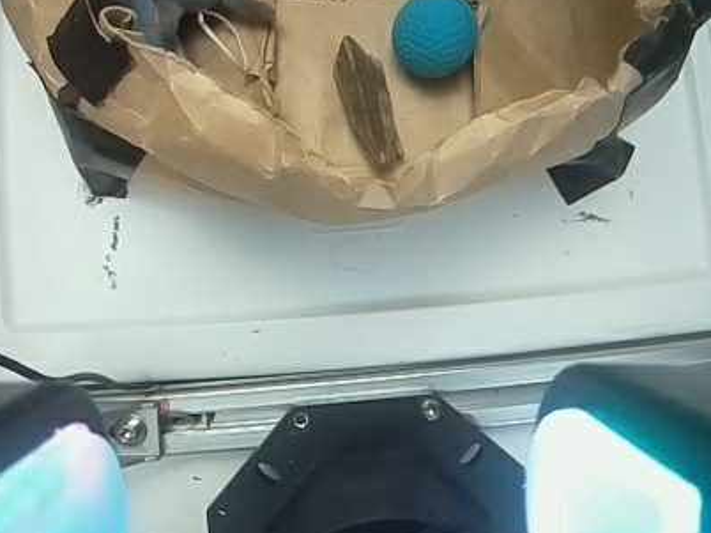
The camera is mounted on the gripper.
Query: What's the distance to the bark near (x=368, y=100) from the camera position? Tell me briefly.
Result: Around 27.5 centimetres.
Query: What's the distance to the ball near (x=439, y=32) from the camera position? Tell me briefly.
Result: Around 25.9 centimetres.
Query: What's the distance to the spot at (x=313, y=347) from the camera position? Tell me briefly.
Result: Around 28.9 centimetres.
Query: What's the distance to the spot at (x=140, y=220) from the camera position? Tell me briefly.
Result: Around 28.4 centimetres.
